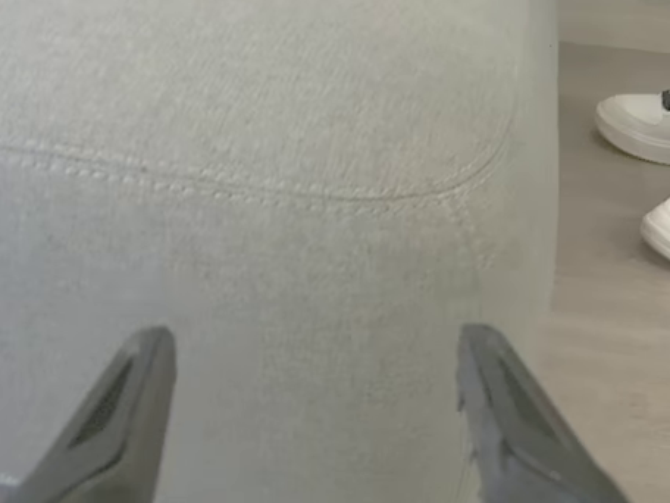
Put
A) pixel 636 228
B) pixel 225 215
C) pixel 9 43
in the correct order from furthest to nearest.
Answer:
pixel 636 228, pixel 9 43, pixel 225 215

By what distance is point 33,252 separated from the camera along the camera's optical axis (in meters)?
0.309

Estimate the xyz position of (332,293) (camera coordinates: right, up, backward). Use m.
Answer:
(-0.002, -0.017, -0.293)

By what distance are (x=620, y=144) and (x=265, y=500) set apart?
2.537 ft

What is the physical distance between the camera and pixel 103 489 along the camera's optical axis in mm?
79

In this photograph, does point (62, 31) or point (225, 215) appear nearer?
point (225, 215)

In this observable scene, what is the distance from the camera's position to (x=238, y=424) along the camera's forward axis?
33.4 cm

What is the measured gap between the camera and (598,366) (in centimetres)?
67.0

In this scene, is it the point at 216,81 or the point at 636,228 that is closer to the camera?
the point at 216,81

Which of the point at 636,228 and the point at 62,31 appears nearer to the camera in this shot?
the point at 62,31

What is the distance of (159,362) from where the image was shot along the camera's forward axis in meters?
0.100

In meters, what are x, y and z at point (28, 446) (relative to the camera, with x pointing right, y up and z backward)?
(-0.166, -0.105, -0.386)

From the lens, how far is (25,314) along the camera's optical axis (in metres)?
0.325

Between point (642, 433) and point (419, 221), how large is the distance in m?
0.425

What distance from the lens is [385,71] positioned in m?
0.327

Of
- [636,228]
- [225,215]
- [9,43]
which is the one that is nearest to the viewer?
[225,215]

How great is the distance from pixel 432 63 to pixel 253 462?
21.0 cm

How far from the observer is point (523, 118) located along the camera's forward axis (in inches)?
13.93

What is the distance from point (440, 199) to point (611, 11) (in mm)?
1256

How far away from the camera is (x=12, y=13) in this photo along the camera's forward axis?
34.5 cm

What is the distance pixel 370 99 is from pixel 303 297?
0.092 metres

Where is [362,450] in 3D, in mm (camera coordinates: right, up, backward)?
(12, -93, -334)

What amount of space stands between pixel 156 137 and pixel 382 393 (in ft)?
0.477
